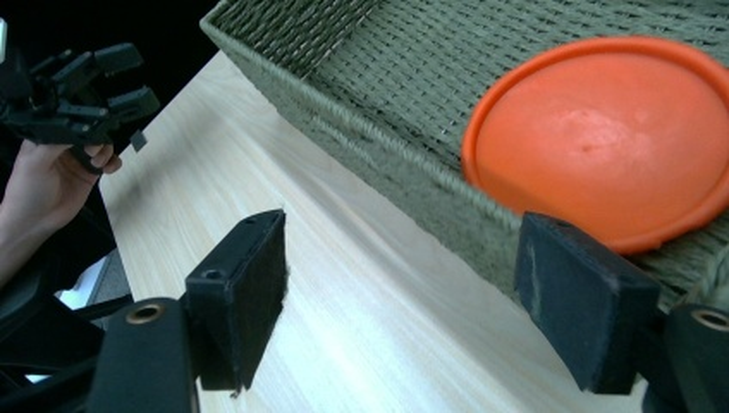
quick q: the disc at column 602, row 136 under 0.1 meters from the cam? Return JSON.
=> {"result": false}
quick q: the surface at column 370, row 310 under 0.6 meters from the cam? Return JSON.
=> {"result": true}
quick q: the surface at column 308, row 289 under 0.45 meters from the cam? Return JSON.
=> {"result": true}
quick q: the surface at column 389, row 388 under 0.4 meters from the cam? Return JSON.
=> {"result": true}
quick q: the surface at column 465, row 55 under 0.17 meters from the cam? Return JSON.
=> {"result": false}
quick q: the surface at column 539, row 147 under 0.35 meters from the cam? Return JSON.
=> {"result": true}
